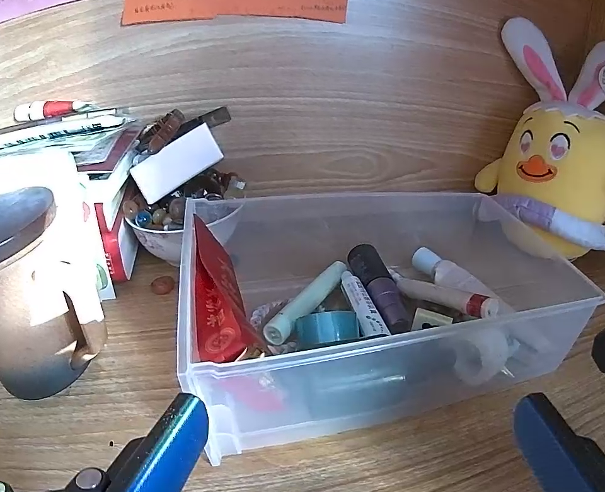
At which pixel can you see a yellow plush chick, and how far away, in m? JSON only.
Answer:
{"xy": [564, 191], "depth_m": 0.310}

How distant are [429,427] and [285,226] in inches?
6.99

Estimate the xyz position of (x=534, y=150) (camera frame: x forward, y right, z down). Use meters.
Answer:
(0.342, 0.234, -0.106)

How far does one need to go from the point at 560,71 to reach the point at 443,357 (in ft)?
1.42

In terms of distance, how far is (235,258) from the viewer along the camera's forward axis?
30.5cm

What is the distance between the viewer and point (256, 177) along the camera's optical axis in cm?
39.5

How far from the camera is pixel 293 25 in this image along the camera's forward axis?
0.33 meters

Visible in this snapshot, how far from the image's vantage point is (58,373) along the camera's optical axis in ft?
0.66

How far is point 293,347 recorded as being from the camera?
0.766 ft

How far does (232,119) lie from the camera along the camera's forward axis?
14.22 inches

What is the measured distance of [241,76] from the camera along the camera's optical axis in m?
0.34

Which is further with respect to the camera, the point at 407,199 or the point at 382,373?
the point at 407,199

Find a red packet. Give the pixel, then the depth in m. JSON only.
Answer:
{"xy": [214, 301], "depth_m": 0.203}

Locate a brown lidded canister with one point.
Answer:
(16,292)

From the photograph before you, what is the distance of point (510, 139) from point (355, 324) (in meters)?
0.35

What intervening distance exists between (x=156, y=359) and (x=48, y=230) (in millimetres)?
115

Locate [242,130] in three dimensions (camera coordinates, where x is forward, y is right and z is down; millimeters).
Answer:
(368, -60, -114)

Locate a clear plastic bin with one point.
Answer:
[583, 301]

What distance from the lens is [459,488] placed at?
0.17 metres

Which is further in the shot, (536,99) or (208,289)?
(536,99)

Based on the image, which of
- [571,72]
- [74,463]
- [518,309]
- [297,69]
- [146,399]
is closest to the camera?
[74,463]
